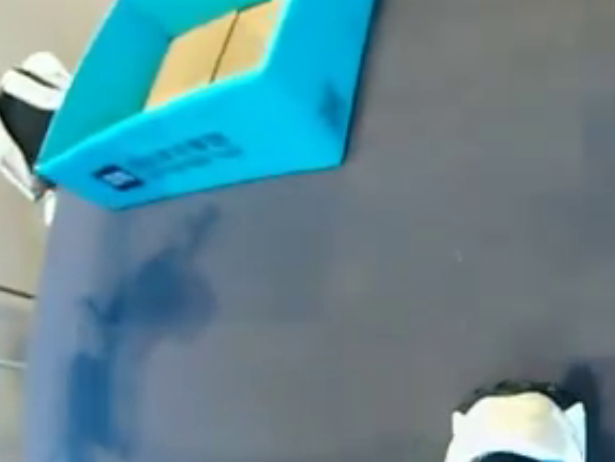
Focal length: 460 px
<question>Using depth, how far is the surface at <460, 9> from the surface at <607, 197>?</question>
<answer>0.266 m</answer>
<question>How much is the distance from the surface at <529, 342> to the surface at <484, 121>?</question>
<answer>0.195 m</answer>
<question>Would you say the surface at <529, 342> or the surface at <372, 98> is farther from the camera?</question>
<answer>The surface at <372, 98></answer>
